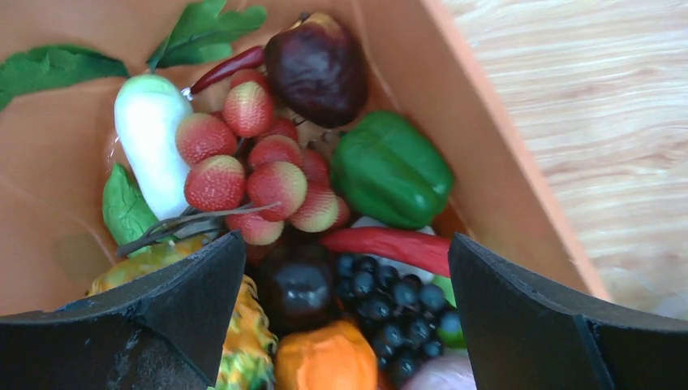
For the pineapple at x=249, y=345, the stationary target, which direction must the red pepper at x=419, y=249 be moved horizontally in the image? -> Left.
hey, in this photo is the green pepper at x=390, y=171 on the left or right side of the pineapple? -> Right.
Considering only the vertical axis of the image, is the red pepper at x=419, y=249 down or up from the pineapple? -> Up.
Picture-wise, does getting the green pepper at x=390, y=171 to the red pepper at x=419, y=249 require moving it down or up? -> Down.
